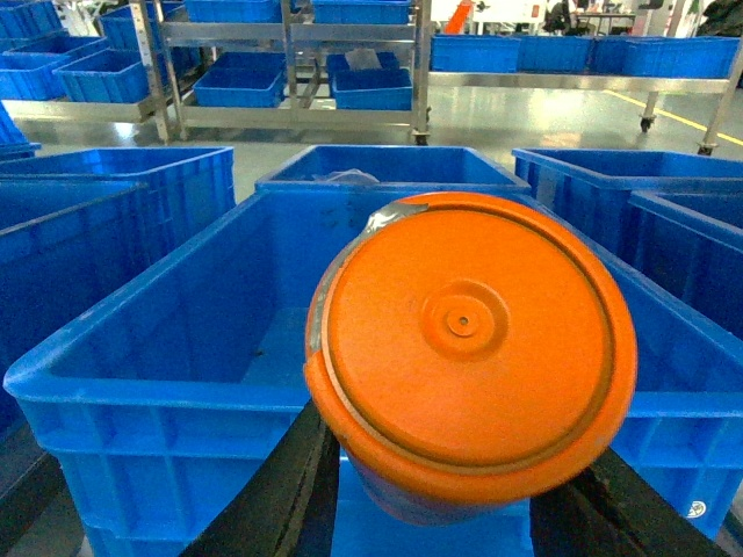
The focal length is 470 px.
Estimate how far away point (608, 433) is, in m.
0.061
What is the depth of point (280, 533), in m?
0.060
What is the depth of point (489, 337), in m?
0.062
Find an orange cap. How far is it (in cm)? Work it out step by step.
Location: (470, 370)
Endpoints: (324, 277), (618, 425)
Apparent span = sqrt((618 - 324)**2 + (425 - 277)**2) = 329 px
True span ~ 4.5 cm
Depth = focal length * true span / apparent span = 470 * 4.5 / 329 = 6.4 cm
